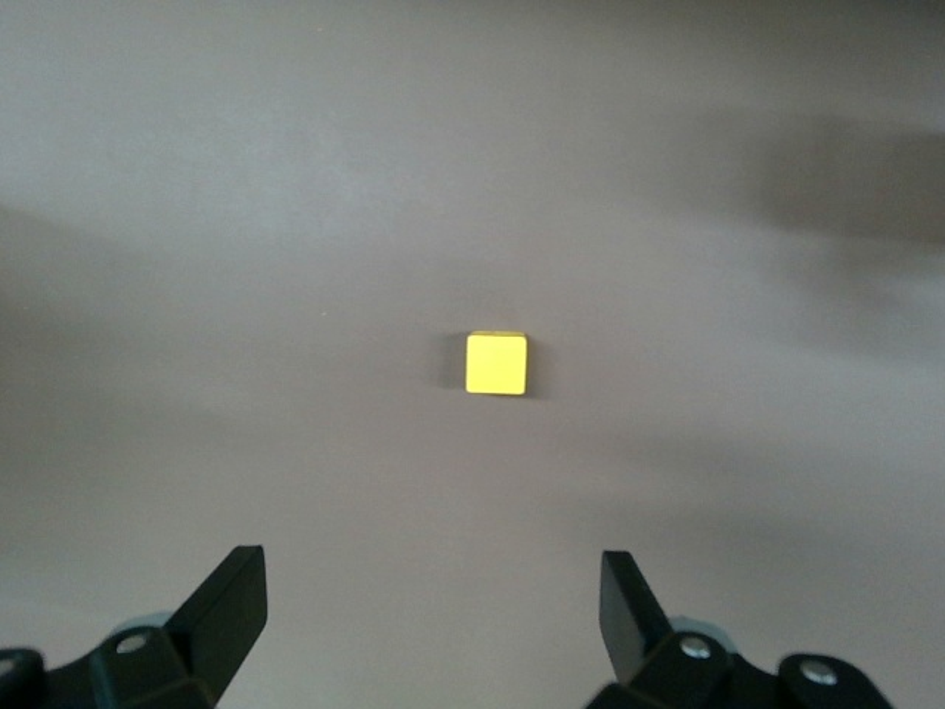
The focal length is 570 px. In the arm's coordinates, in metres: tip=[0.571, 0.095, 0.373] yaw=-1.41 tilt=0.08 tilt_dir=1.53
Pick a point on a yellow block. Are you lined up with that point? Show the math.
Yellow block: at (496, 355)
Spot straight below the gripper: (491, 386)
Offset right in the image ≈ 0.005 m
Offset up in the image ≈ 0.027 m
Image right, in the arm's axes = (cos(yaw), sin(yaw)) = (cos(-1.41), sin(-1.41)) = (0.160, -0.987)
Image up, in the arm's axes = (-sin(yaw), cos(yaw)) = (0.987, 0.160)
Move = offset right × image right + offset up × image up = 0.005 × (0.160, -0.987) + 0.027 × (0.987, 0.160) = (0.027, -0.001) m
Target = tip + move = (0.571, 0.095) + (0.027, -0.001) = (0.598, 0.094) m
Length of the move = √(0.027² + (-0.001)²) = 0.027 m
Lined up (within 0.02 m)? 0.027 ≥ 0.02, so no
